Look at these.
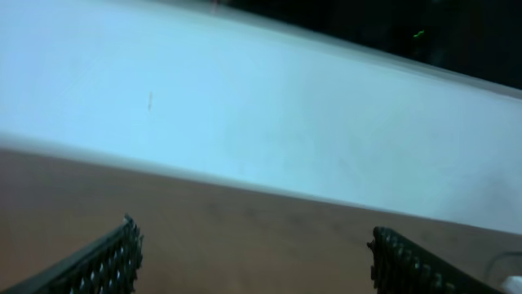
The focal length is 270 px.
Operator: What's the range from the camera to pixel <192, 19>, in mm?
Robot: 529
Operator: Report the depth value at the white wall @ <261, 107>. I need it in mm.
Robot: 607
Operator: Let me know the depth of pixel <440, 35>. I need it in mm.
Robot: 649
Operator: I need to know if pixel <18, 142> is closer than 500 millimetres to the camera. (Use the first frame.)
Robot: no
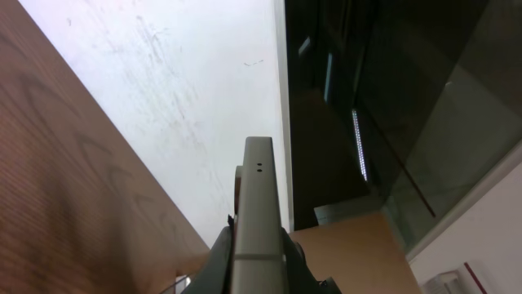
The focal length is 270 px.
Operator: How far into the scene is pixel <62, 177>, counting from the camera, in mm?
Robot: 372
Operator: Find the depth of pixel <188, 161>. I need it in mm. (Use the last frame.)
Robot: 687
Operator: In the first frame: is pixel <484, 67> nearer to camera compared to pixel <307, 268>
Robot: no
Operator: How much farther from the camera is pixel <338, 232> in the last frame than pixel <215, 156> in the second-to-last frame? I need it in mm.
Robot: 459
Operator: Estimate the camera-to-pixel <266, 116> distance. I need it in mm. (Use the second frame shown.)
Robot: 624
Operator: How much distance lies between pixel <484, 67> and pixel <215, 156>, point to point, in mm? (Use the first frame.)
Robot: 734
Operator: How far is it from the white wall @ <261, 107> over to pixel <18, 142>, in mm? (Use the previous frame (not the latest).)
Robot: 568
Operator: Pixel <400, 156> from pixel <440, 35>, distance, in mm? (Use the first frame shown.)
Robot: 315
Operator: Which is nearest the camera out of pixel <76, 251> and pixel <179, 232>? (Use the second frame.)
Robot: pixel <76, 251>
